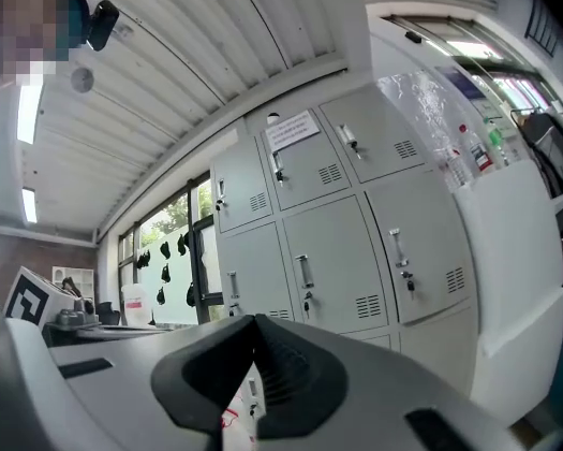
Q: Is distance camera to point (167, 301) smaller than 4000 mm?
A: Yes.
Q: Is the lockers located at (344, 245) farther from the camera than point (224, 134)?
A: No.
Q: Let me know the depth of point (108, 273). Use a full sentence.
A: From where the picture was taken, point (108, 273) is about 217.0 cm away.
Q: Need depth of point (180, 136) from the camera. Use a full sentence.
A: Seen from the camera, point (180, 136) lies at a depth of 161.0 cm.
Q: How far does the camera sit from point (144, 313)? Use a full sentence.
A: Point (144, 313) appears at a camera distance of 117.6 cm.
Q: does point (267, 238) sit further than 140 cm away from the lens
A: No.
